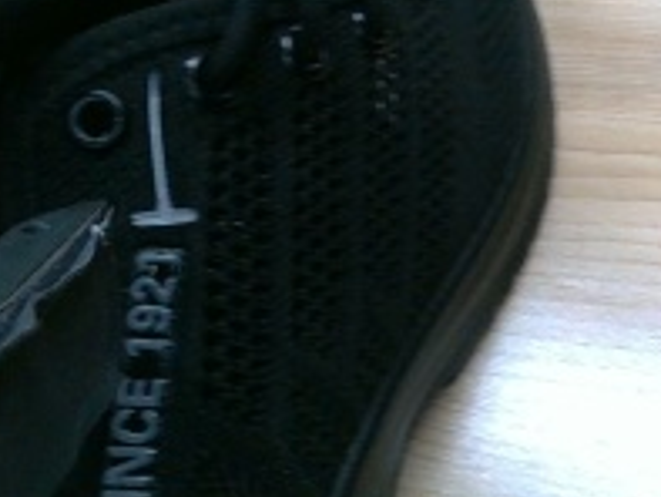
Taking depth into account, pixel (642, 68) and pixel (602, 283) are 2.8 inches apart.
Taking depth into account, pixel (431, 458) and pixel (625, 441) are 1.7 inches apart.
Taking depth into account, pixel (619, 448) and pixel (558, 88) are 4.1 inches apart.
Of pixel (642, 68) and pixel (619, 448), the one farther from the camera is pixel (642, 68).
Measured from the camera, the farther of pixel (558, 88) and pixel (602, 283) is pixel (558, 88).
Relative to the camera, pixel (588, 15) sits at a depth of 8.8 inches.
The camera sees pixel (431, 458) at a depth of 6.6 inches.
